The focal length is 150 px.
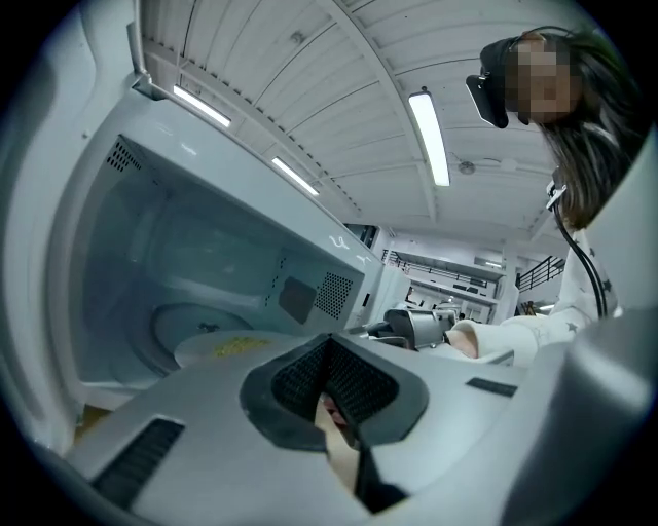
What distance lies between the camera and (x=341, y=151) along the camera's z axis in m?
2.224

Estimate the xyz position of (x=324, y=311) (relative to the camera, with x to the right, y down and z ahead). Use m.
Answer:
(-0.007, 0.087, 0.254)

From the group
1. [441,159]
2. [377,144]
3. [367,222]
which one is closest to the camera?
[441,159]

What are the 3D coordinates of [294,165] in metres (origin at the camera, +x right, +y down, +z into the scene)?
(-0.723, -2.015, 2.973)

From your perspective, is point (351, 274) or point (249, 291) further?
point (249, 291)

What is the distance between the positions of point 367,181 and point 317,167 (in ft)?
3.354

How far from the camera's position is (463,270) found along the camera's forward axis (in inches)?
81.29

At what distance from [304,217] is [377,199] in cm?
342.3

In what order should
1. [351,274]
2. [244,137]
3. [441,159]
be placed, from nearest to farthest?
[351,274] → [441,159] → [244,137]

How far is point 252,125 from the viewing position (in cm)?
206.9

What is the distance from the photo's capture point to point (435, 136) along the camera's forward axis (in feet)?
3.524

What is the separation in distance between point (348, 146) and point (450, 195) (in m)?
1.848

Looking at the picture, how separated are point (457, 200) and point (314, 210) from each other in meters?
3.067

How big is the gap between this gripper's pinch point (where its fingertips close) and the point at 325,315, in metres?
0.146

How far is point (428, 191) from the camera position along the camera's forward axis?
203.0 cm

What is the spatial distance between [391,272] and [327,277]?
109mm

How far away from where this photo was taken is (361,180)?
8.995 ft

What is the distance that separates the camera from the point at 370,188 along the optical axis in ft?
9.398

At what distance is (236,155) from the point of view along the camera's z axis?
87 millimetres

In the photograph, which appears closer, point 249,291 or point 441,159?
point 249,291

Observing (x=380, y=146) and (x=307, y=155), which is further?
(x=307, y=155)

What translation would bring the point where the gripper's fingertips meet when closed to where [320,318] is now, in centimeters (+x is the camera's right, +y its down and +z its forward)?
(-2.2, 4.7, 14.6)

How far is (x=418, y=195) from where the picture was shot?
245.1 cm

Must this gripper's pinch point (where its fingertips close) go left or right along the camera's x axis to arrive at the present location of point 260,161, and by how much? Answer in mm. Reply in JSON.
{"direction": "left", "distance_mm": 59}

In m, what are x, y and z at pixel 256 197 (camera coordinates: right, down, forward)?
(-0.054, -0.047, 0.106)

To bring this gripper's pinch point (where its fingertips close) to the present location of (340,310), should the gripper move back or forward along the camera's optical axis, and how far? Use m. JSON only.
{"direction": "forward", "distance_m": 0.125}

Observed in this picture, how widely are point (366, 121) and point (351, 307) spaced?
228.9 cm
